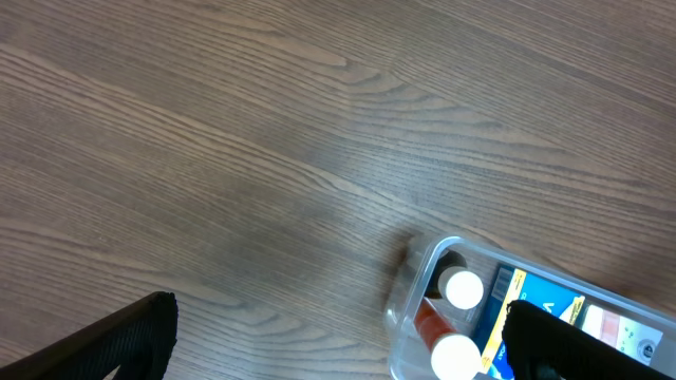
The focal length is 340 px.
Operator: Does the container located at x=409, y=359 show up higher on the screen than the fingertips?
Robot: No.
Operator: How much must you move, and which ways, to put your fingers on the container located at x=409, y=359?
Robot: The fingertips will meet the container located at x=409, y=359 after a gripper-frame move of 7.7 cm right, 26.1 cm down and 18.6 cm forward.
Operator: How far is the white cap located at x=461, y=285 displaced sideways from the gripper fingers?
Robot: Lining my fingers up with the white cap located at x=461, y=285 takes a sideways move of 9.3 cm right.
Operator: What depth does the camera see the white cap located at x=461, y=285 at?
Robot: The depth at the white cap located at x=461, y=285 is 26.1 cm.
